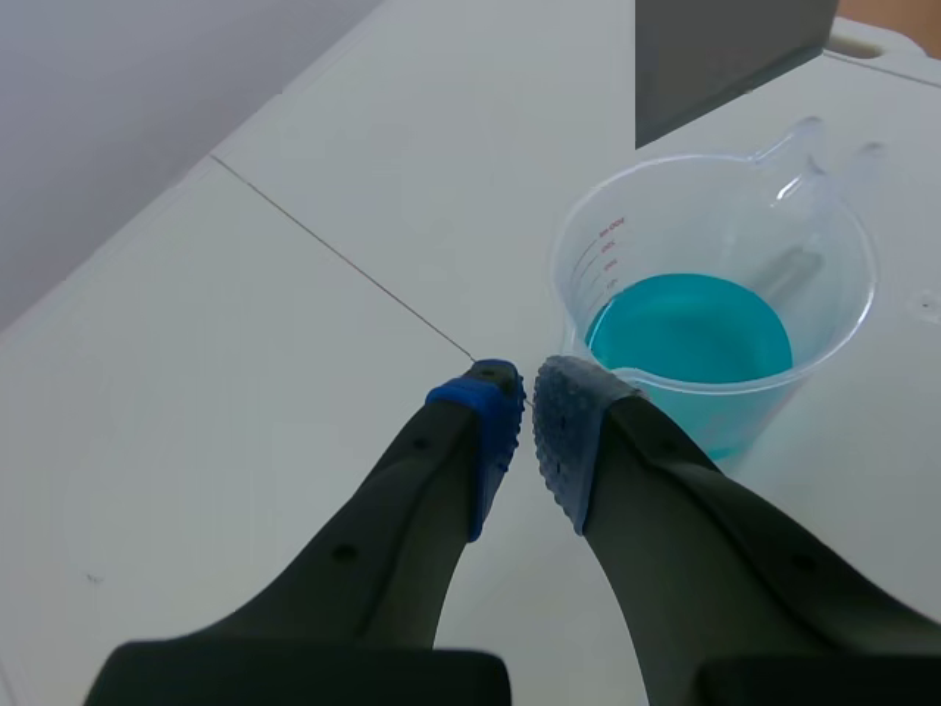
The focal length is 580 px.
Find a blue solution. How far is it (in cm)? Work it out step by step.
Pixel: (678, 327)
Opposite edges: (594, 320), (785, 335)
Size in pixels = sqrt((785 - 594)^2 + (335 - 320)^2) = 192 px
Real size ≈ 7.4 cm
Depth = focal length * real size / size in pixels = 580 * 7.4 / 192 = 22.4 cm
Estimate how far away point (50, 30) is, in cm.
42.9
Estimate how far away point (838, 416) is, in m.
0.23
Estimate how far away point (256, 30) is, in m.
0.53
